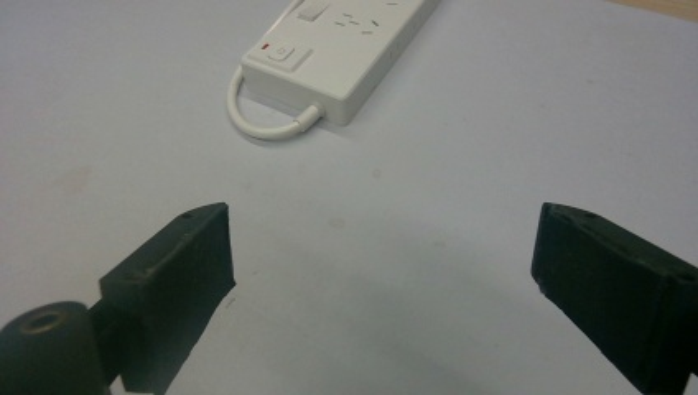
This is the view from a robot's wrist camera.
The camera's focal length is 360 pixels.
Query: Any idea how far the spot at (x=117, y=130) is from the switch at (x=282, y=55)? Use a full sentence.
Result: As the crow flies, the spot at (x=117, y=130) to the switch at (x=282, y=55) is 0.125 metres.
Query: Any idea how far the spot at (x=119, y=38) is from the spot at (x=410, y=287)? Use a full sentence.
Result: As the crow flies, the spot at (x=119, y=38) to the spot at (x=410, y=287) is 0.315 metres.
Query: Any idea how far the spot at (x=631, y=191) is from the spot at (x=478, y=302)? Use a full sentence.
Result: As the crow flies, the spot at (x=631, y=191) to the spot at (x=478, y=302) is 0.126 metres.
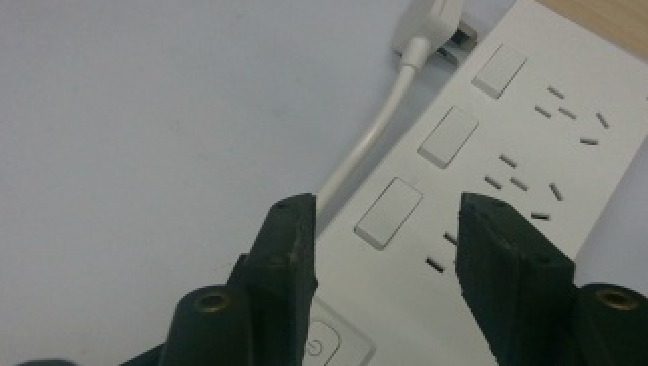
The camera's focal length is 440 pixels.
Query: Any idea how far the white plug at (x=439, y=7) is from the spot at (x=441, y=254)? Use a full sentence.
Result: As the crow flies, the white plug at (x=439, y=7) to the spot at (x=441, y=254) is 0.112 metres.
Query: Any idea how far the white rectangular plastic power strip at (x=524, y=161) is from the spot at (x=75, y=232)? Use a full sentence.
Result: As the crow flies, the white rectangular plastic power strip at (x=524, y=161) to the spot at (x=75, y=232) is 0.197 metres.
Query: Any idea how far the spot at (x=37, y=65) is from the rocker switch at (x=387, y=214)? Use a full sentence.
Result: As the crow flies, the spot at (x=37, y=65) to the rocker switch at (x=387, y=214) is 0.196 metres.
